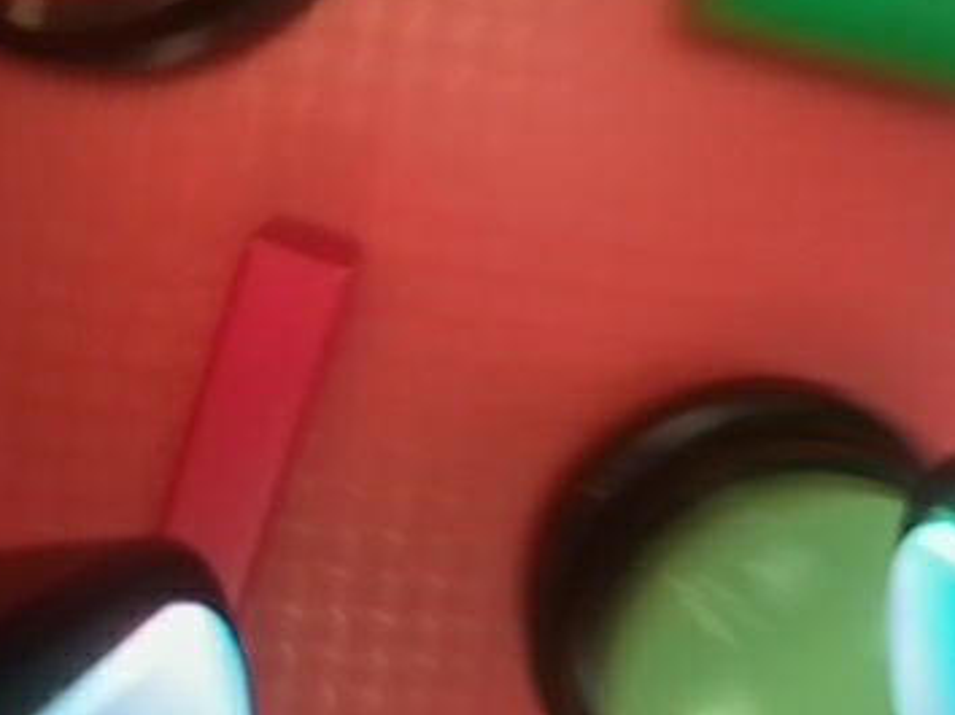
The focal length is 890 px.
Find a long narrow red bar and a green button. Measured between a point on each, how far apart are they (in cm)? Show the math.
Long narrow red bar: pixel (298, 265), depth: about 11.8 cm
Green button: pixel (743, 710), depth: about 13.6 cm
Difference across the image: about 9.3 cm
Depth difference = 13.6 - 11.8 = 1.8 cm
Total distance = sqrt(difference across the image^2 + depth difference^2) = sqrt(9.3^2 + 1.8^2) = 9.5 cm
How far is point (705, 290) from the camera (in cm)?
16.0
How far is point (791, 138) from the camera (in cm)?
15.9
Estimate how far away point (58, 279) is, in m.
0.140
